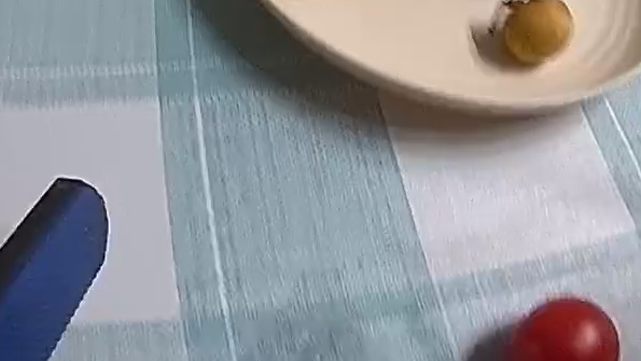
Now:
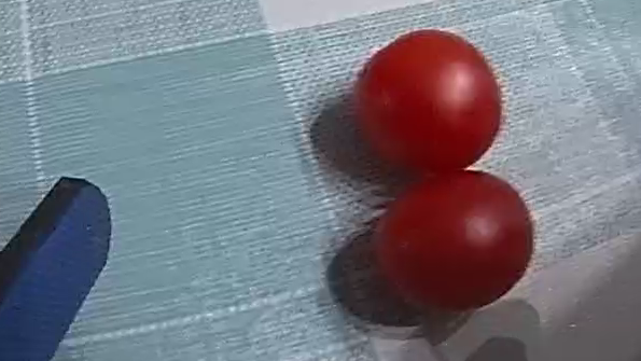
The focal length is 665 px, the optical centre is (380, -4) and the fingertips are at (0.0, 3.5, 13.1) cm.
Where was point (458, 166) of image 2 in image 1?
out of view
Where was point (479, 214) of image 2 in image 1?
out of view
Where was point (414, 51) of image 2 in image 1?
[555, 312]
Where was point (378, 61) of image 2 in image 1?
[527, 320]
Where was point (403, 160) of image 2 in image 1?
out of view
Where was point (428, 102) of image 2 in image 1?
[564, 352]
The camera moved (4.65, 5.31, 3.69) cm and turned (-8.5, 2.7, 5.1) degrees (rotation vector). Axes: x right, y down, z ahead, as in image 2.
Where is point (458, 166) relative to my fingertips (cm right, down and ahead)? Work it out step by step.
Same point in image 1: out of view, so can't triangulate
Estimated depth ≈ 15.2 cm
Right of the camera = (x - centre x) · depth / focal length = (458 - 380) · 15.2 / 665 = 1.8 cm
Down from the camera = (y - centre y) · depth / focal length = (166 - (-4)) · 15.2 / 665 = 3.9 cm
From the fingertips = (right, down, depth) - fingertips = (1.8, 3.9, 15.2) - (0.0, 3.5, 13.1) = (1.8, 0.4, 2.1) cm
Between the fingers? no
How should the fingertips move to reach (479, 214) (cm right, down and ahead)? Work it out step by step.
Same point in image 1: out of view, so can't triangulate
Estimated depth ≈ 13.3 cm
Right of the camera ≈ 2.1 cm
Down from the camera ≈ 4.6 cm
From the fingertips = (right, down, depth) - fingertips = (2.1, 4.6, 13.3) - (0.0, 3.5, 13.1) = (2.1, 1.1, 0.2) cm
Between the fingers? maybe
